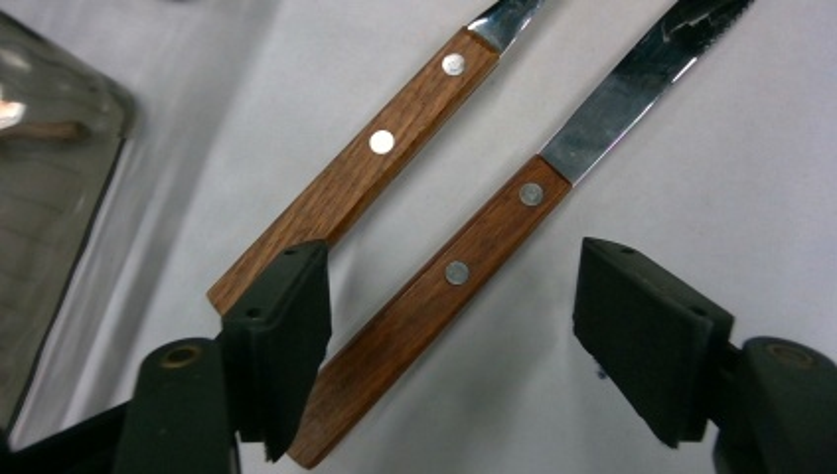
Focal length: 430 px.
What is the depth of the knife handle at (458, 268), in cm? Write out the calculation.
Actual size ≈ 9.6 cm
Edges: (291, 447), (552, 169)
Size in pixels = √((552 - 291)² + (447 - 169)²) = 381 px
Depth = focal length · actual size / size in pixels = 430 · 9.6 / 381 = 10.8 cm
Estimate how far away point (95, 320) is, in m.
0.121
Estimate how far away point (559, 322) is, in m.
0.114
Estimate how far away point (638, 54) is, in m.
0.114
